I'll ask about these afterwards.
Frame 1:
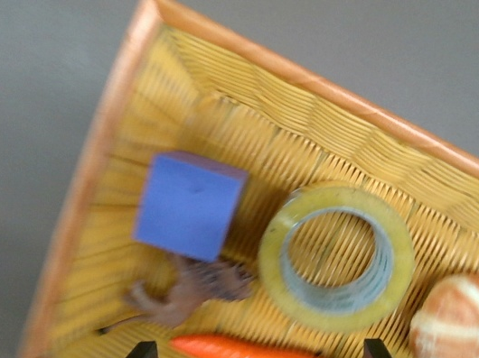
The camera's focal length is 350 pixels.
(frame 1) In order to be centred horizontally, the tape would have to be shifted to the left.
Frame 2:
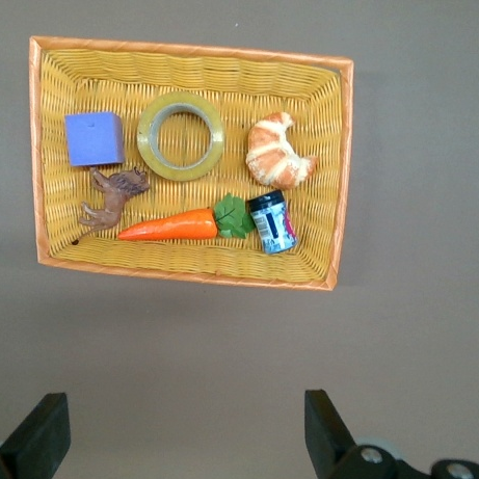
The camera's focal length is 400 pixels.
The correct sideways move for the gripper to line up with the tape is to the left.
